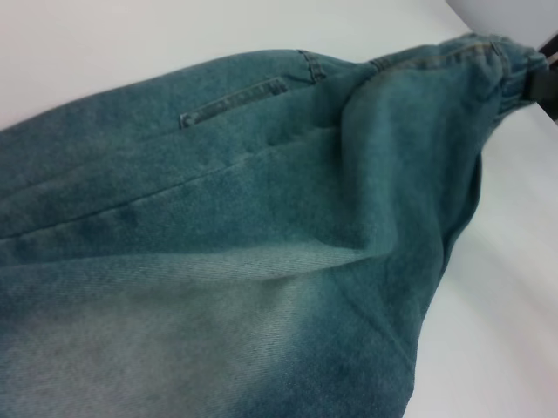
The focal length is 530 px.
What's the distance from my viewpoint to point (477, 249)? 41.5 cm.
I need to know if point (514, 171) is closer than 20 cm to the camera. No.
Which one is deeper in the image, point (498, 326) or point (256, 240)? Point (498, 326).
How much farther from the viewer is point (520, 304) than point (438, 358)? 7.7 cm.
Point (111, 49) is how far from the camera? 32.3 cm.
what's the real distance point (256, 240) to point (111, 49) 14.7 cm.
What distance separates point (520, 304) from point (514, 171)? 16.8 cm.
